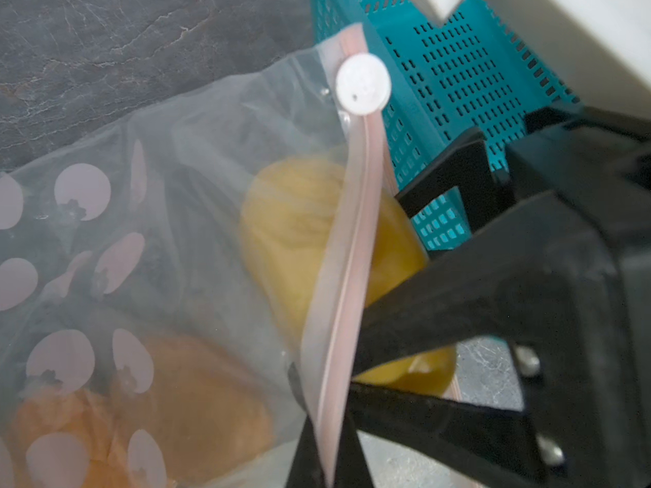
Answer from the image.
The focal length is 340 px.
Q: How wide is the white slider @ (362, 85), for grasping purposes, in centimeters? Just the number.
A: 1.6
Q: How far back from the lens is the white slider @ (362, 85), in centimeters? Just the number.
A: 9.7
